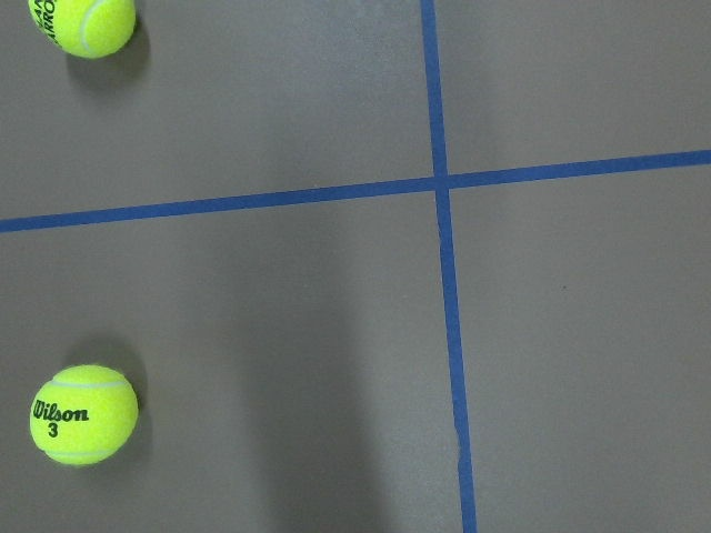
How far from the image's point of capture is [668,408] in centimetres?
36.7

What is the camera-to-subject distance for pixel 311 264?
38.8 centimetres

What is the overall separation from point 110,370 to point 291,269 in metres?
0.15

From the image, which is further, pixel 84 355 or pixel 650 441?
pixel 84 355

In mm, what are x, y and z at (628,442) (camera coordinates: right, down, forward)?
(197, 129, 369)

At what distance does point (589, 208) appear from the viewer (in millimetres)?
372

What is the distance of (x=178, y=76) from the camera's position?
0.40 m

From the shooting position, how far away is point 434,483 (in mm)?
381

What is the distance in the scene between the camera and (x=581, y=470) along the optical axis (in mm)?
372

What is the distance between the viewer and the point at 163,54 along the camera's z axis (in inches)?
15.66

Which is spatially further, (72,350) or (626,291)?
(72,350)

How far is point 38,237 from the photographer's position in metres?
0.41

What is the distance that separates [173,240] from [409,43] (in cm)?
23.3

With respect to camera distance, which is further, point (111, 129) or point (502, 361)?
point (111, 129)

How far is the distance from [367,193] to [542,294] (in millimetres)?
149

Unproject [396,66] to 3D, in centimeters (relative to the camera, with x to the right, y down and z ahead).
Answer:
(3.0, -14.9, 38.4)

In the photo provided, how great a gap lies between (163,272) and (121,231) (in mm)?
47

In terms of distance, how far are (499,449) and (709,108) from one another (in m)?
0.29

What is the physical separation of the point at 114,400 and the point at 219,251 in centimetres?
12.7

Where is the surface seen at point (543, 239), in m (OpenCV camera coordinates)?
(0.137, -0.019, 0.375)

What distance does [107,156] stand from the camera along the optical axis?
0.40m
